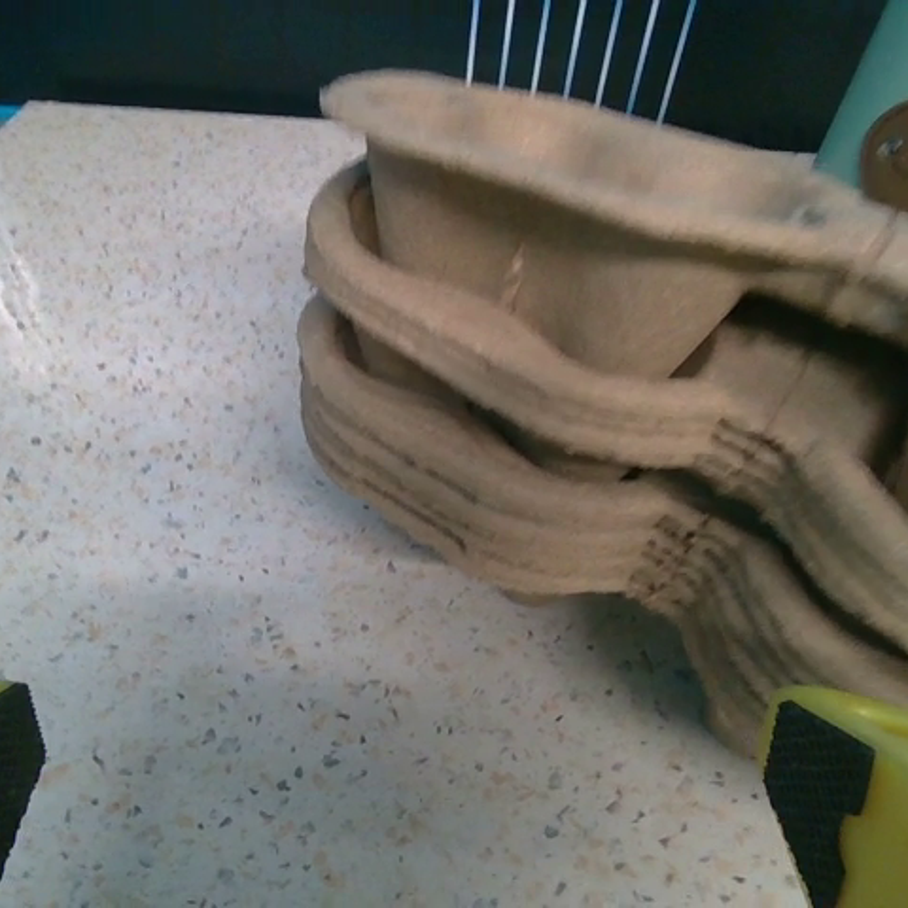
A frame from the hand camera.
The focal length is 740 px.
Question: Please estimate the fingertips' distance from the brown cardboard carrier. In inches, please. Reply in plain English.
Answer: About 3.0 inches straight-line.

